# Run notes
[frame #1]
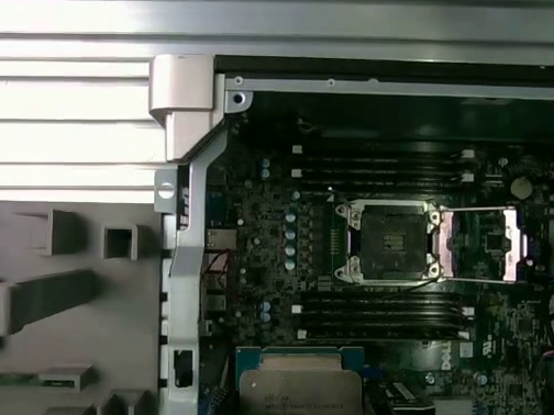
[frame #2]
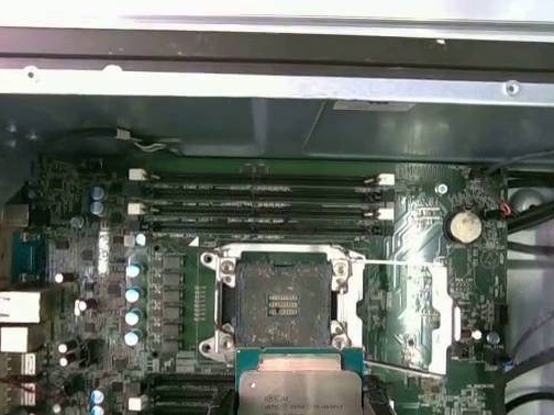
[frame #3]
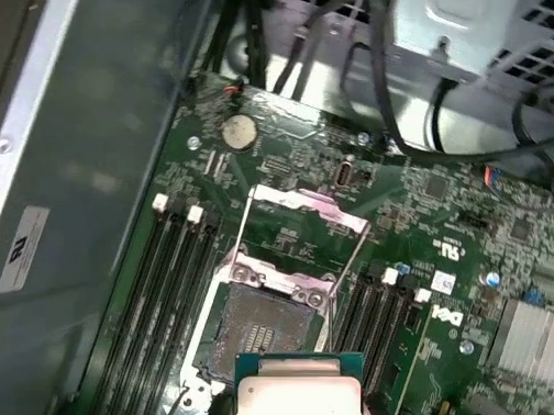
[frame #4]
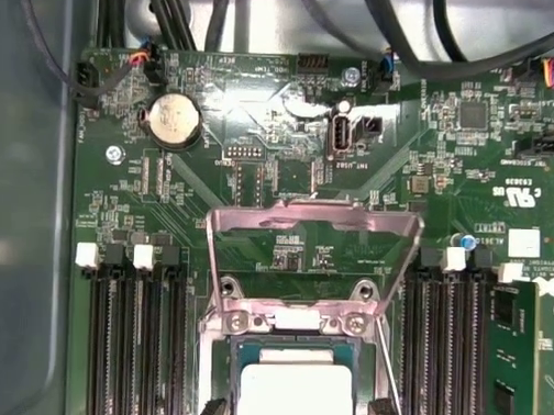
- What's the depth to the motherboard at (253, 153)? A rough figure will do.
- The depth is 7in.
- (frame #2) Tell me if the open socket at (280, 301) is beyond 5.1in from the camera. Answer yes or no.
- Yes
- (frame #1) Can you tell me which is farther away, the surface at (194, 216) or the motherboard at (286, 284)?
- The motherboard at (286, 284) is further.
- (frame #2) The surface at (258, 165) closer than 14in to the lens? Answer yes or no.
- Yes
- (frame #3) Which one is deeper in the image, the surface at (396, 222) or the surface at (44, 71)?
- The surface at (396, 222) sits farther back.
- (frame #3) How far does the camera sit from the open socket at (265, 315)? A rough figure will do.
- I'd say 10in.
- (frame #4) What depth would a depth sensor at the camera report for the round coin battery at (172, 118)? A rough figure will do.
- Estimated at 7in.
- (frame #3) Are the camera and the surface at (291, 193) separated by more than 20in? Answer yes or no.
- No
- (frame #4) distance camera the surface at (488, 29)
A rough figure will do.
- Maybe 8in.
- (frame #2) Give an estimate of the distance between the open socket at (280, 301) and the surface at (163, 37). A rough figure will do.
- Approximately 7in.
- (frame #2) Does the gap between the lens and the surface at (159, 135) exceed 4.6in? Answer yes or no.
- Yes
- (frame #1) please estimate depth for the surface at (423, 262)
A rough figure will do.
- I'd say 15in.
